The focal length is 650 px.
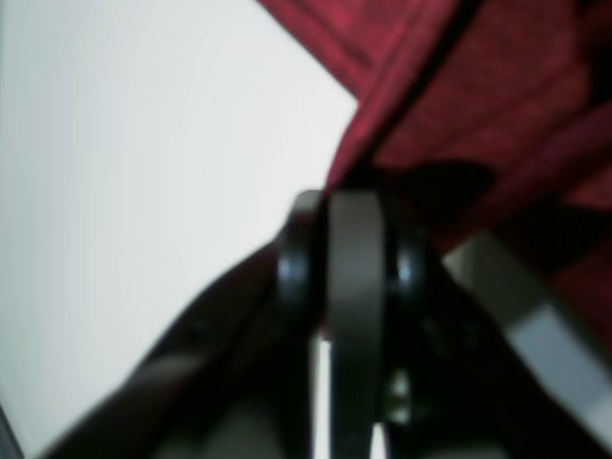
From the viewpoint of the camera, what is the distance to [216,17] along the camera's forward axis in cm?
20.0

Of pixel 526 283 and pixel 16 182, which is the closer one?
pixel 526 283

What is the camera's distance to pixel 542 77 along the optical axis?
0.116m

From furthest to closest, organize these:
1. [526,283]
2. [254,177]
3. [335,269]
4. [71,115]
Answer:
[71,115]
[254,177]
[526,283]
[335,269]

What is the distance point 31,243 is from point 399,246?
33.2 centimetres

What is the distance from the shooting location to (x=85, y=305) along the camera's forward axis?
346 millimetres

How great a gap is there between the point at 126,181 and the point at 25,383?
0.864 ft

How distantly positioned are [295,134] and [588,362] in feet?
0.324

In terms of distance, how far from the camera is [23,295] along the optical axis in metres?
0.421

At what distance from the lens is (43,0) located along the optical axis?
0.295 meters

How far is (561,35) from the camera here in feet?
0.368

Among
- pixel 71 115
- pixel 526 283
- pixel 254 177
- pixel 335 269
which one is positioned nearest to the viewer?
pixel 335 269

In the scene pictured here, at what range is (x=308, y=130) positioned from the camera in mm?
179

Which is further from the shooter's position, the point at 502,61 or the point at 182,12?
the point at 182,12

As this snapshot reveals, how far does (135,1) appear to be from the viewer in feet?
0.777

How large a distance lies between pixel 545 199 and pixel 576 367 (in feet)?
0.120

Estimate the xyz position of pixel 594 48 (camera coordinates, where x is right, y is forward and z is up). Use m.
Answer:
(0.048, 0.108, 0.030)

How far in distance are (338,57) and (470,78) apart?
1.73 inches

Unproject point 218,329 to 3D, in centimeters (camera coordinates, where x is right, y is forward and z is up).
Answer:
(-1.1, 8.7, -1.3)

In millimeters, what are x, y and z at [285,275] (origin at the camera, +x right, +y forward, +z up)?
(-3, 95, -7)

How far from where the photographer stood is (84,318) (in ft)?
1.147

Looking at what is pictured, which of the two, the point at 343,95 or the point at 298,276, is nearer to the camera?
the point at 298,276

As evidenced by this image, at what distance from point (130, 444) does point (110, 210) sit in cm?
24.1
